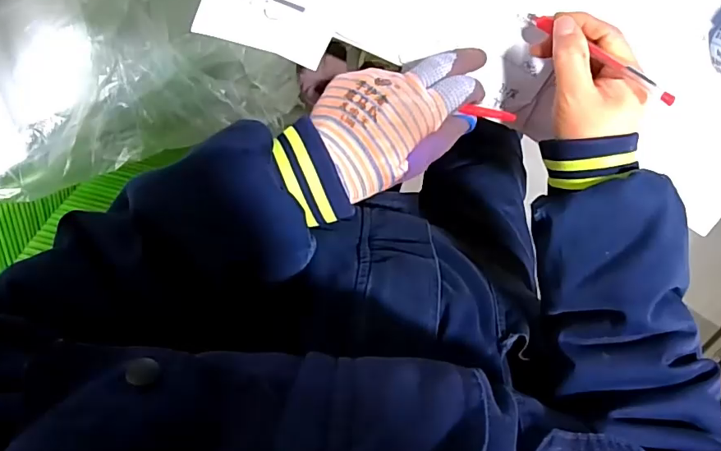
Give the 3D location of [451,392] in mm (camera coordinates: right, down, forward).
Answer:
(33, 63, 182)

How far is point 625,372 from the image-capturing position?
0.285 m

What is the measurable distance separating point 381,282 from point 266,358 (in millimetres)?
164

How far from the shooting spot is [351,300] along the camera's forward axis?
13.10 inches

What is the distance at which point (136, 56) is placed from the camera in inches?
32.03

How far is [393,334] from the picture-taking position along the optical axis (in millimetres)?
327

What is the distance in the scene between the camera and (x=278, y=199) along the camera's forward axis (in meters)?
0.292

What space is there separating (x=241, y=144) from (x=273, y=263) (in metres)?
0.075

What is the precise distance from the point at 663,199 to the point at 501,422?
0.658 feet

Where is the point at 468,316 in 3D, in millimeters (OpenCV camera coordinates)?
(76, 65, 347)

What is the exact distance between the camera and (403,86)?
12.24 inches

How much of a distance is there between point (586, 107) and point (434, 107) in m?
0.098

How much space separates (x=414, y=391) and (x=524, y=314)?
218 millimetres

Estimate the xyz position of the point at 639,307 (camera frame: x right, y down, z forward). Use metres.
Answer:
(0.170, 0.049, 0.272)

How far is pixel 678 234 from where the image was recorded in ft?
0.939

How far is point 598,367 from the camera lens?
0.296 m

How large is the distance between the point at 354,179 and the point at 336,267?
0.070 m

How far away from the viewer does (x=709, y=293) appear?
133.1 cm
